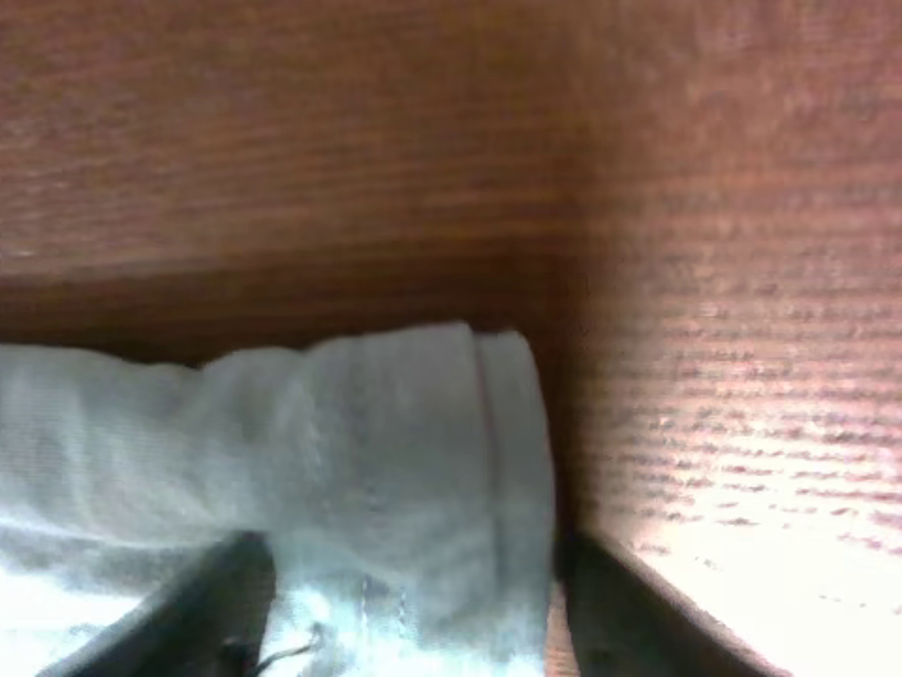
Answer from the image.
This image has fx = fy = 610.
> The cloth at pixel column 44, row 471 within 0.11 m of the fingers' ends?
Yes.
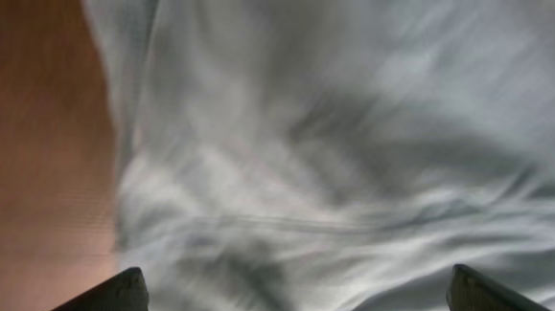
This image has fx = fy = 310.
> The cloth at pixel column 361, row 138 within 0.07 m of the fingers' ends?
Yes.
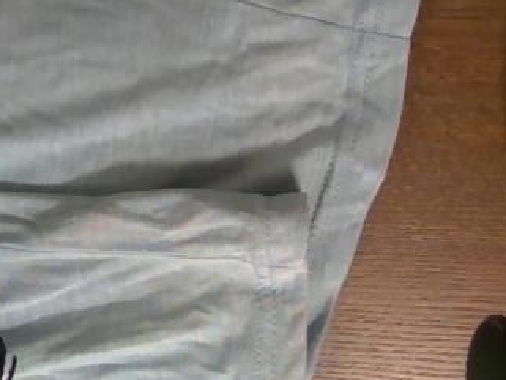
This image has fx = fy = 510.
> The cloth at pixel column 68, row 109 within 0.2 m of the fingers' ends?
Yes.
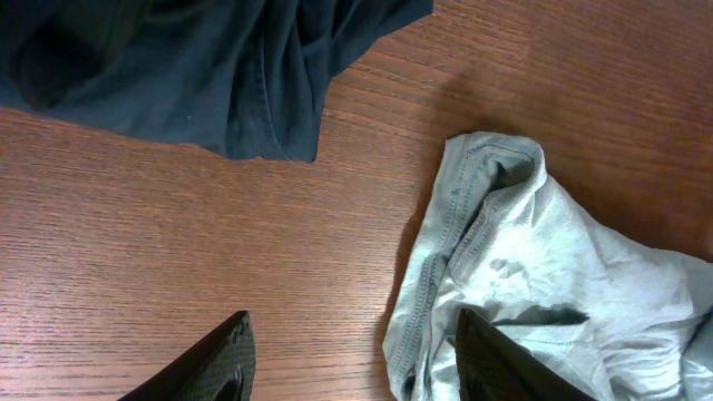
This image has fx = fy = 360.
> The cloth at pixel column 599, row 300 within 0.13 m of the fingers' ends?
No.
